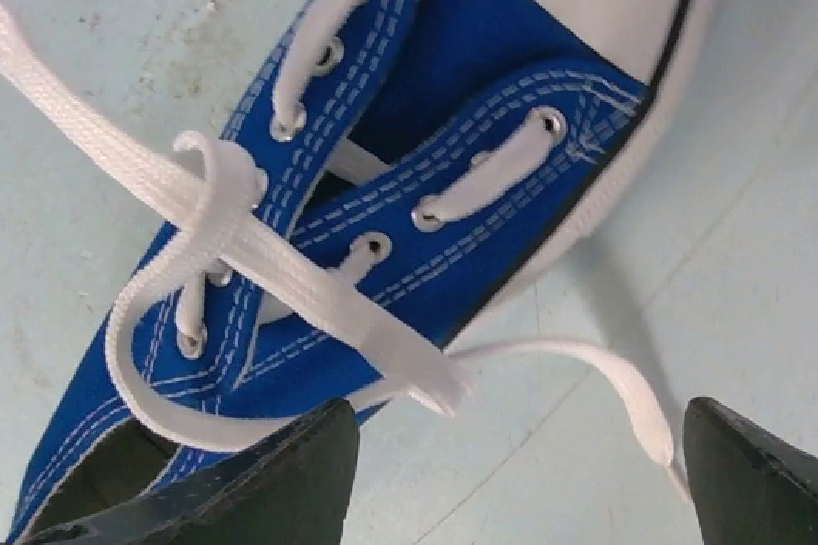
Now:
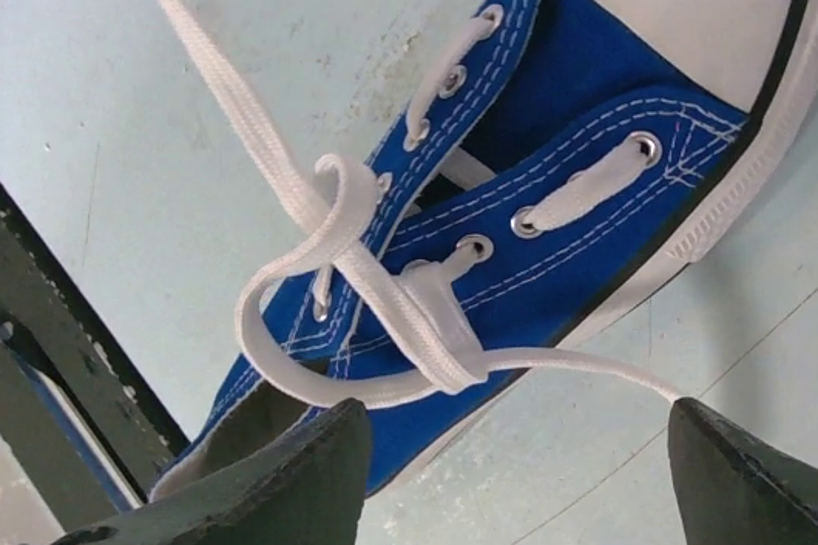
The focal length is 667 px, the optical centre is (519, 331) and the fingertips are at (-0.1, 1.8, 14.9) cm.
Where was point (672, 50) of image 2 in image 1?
[574, 19]
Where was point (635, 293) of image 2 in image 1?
[530, 274]
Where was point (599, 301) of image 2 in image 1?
[498, 288]
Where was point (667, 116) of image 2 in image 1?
[572, 91]
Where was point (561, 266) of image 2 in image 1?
[464, 257]
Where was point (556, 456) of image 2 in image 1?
[448, 449]
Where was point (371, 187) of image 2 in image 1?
[249, 181]
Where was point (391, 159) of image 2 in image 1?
[258, 152]
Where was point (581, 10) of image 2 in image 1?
out of view
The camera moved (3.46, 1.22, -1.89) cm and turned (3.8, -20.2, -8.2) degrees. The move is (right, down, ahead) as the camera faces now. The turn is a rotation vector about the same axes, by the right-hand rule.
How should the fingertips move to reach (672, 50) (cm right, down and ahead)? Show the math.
Same point in image 1: (574, 19)
Lens distortion: small
With the camera's turn undone = (574, 19) rotated by (-3.8, 20.2, 8.2) degrees = (869, 70)
Shift in x = 869 − 672 = 197 px
Pixels from centre = 869 − 519 = 350 px
Depth = (focal length × move right − pixels from centre × move ahead) / shift = (667 × 3.46 − 350 × (-1.89)) / 197 = (2307.82 − (-661.5)) / 197 = 2969.32 / 197 = 15.1 cm
Right of the camera = (x − centre x) × depth / focal length = (672 − 519) × 15.1 / 667 = 3.5 cm
Down from the camera = (y − centre y) × depth / focal length = (50 − 331) × 15.1 / 667 = -6.4 cm
From the fingertips = (right, down, depth) − fingertips = (3.5, -6.4, 15.1) − (-0.1, 1.8, 14.9) = (3.6, -8.2, 0.2) cm
Between the fingers? no
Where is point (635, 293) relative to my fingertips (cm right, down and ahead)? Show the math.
Same point in image 1: (530, 274)
Lens distortion: small
With the camera's turn undone = (530, 274) rotated by (-3.8, 20.2, 8.2) degrees = (781, 336)
Shift in x = 781 − 635 = 146 px
Pixels from centre = 781 − 519 = 262 px
Depth = (focal length × move right − pixels from centre × move ahead) / shift = (667 × 3.46 − 262 × (-1.89)) / 146 = (2307.82 − (-495.18)) / 146 = 2803 / 146 = 19.2 cm
Right of the camera = (x − centre x) × depth / focal length = (635 − 519) × 19.2 / 667 = 3.3 cm
Down from the camera = (y − centre y) × depth / focal length = (293 − 331) × 19.2 / 667 = -1.1 cm
From the fingertips = (right, down, depth) − fingertips = (3.3, -1.1, 19.2) − (-0.1, 1.8, 14.9) = (3.4, -2.9, 4.3) cm
Between the fingers? no
